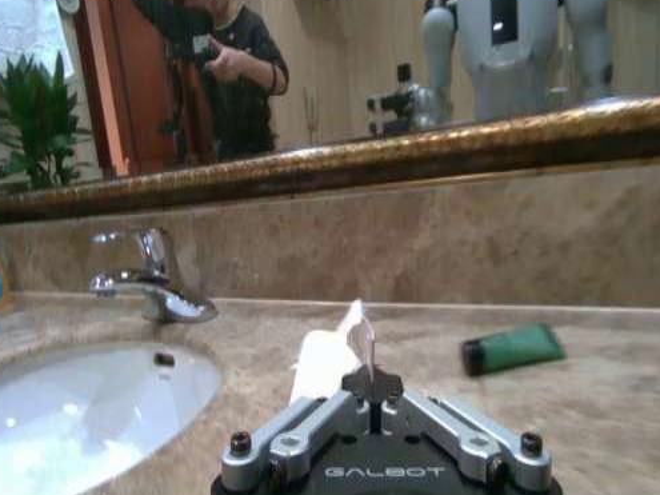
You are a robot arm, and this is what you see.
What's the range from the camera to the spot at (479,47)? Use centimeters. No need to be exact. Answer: 127
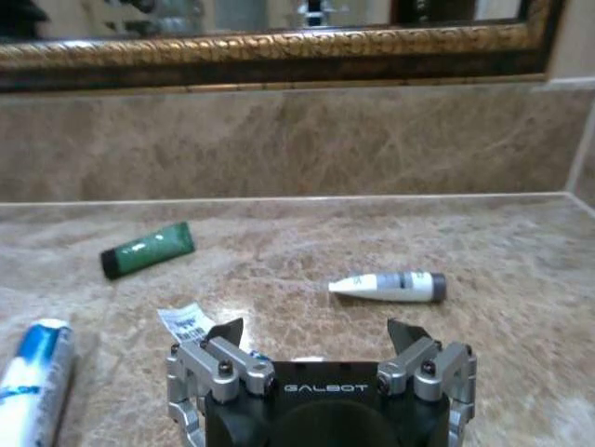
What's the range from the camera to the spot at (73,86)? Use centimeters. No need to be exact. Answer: 42
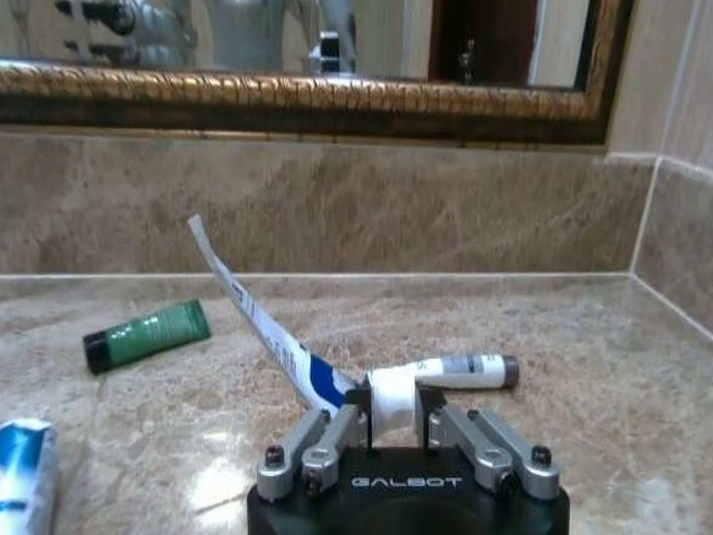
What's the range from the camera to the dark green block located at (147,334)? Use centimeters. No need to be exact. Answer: 36
